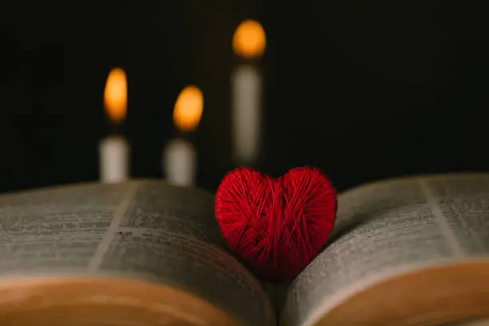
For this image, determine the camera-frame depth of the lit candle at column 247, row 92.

Somewhere near 78.4 centimetres.

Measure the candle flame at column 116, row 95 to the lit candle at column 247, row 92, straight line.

It comes to 9.6 centimetres.

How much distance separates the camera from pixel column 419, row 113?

The depth is 87.0 centimetres.

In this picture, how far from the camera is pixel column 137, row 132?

I'd estimate 88.2 centimetres.

